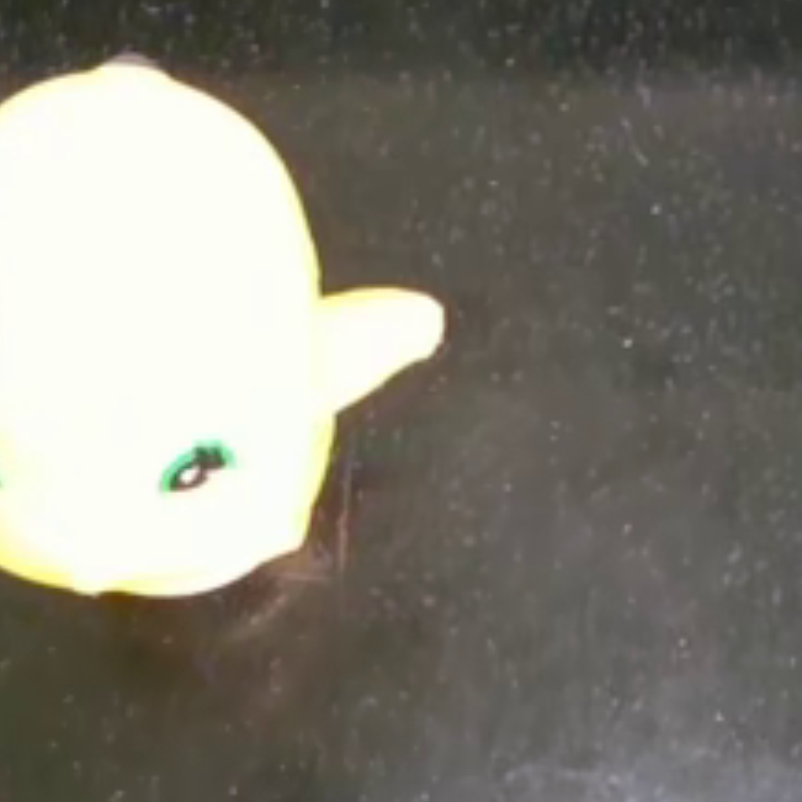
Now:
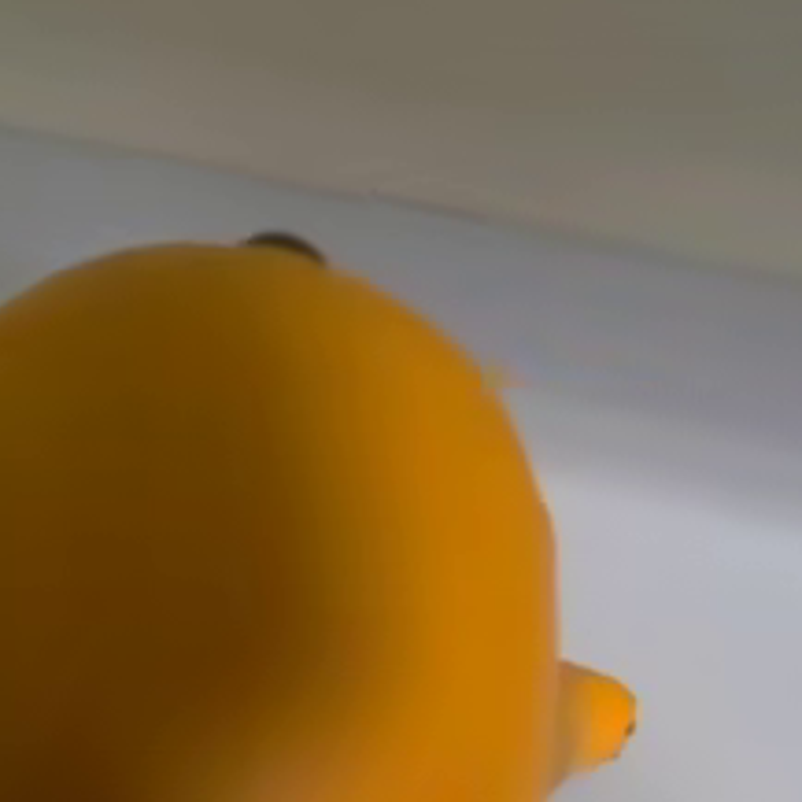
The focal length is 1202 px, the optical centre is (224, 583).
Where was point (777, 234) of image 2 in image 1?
out of view
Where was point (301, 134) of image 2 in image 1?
out of view
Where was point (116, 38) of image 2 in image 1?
out of view
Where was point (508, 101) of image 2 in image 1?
out of view
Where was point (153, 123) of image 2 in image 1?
out of view
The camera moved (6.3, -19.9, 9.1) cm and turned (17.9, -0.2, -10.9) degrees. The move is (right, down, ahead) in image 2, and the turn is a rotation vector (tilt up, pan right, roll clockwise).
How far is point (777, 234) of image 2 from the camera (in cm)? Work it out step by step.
In image 1: out of view, so can't triangulate
Depth by eye ≈ 24.7 cm
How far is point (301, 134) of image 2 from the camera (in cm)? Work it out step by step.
In image 1: out of view, so can't triangulate
Depth by eye ≈ 25.7 cm
